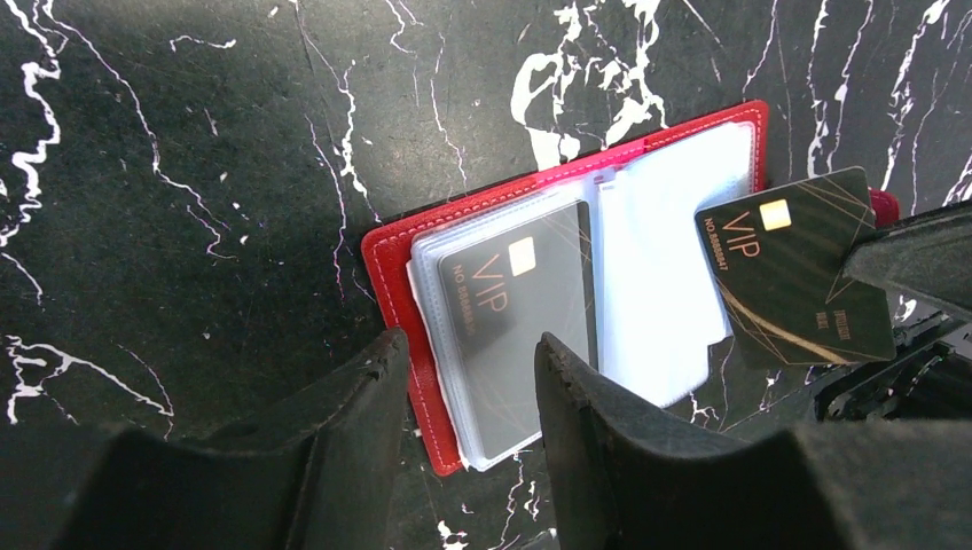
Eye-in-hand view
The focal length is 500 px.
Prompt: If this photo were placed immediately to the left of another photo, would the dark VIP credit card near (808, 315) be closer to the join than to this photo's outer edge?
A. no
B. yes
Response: B. yes

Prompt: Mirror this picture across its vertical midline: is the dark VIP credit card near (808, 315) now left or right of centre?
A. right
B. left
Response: B. left

